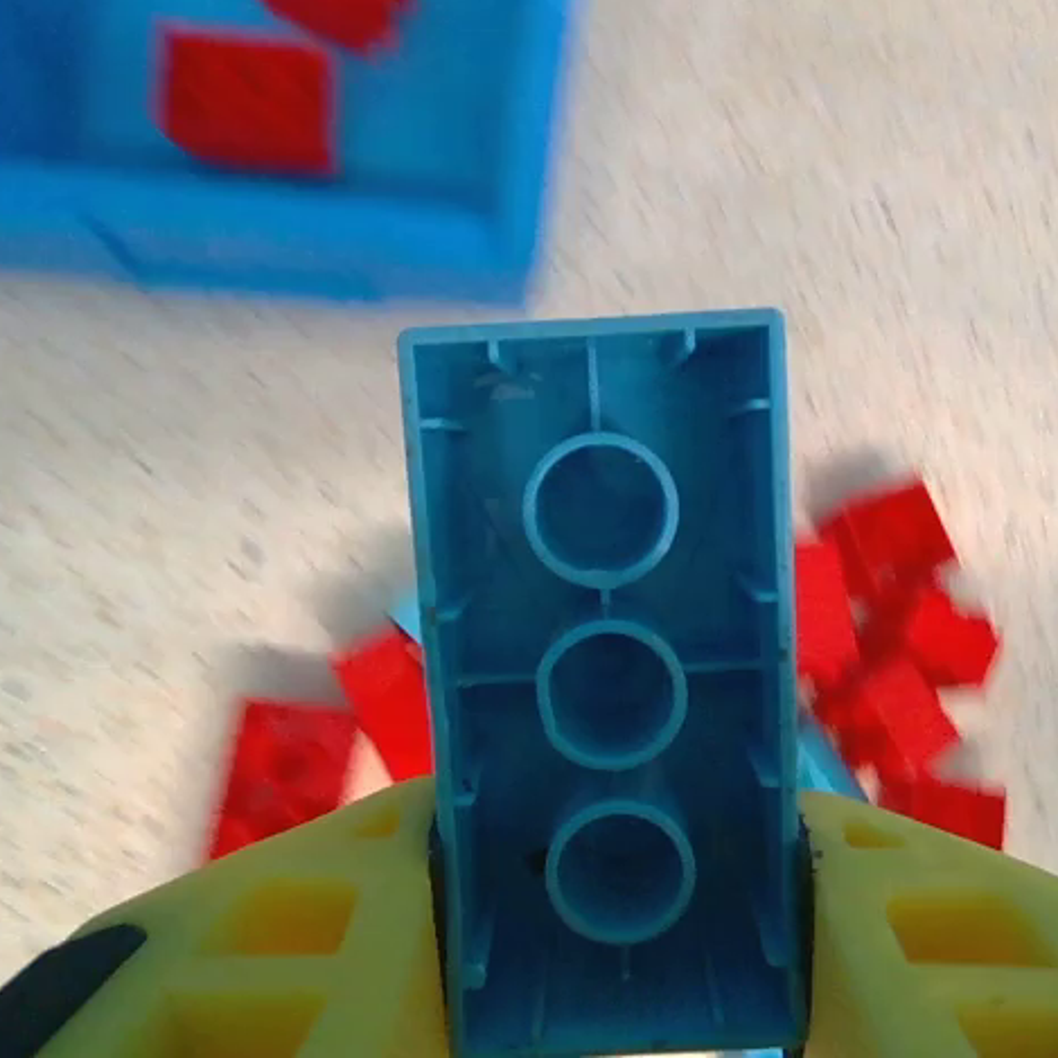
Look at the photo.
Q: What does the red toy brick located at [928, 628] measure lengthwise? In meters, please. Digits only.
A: 0.035
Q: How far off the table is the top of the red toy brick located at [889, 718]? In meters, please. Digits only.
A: 0.031
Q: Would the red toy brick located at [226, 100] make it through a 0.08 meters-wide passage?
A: yep
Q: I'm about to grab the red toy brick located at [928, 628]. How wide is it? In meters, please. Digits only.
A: 0.023
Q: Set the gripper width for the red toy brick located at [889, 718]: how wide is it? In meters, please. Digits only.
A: 0.032
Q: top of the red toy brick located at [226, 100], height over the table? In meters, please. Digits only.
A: 0.029
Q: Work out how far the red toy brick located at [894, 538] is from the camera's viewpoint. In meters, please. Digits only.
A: 0.275
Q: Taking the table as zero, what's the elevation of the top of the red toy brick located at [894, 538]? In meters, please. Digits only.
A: 0.024
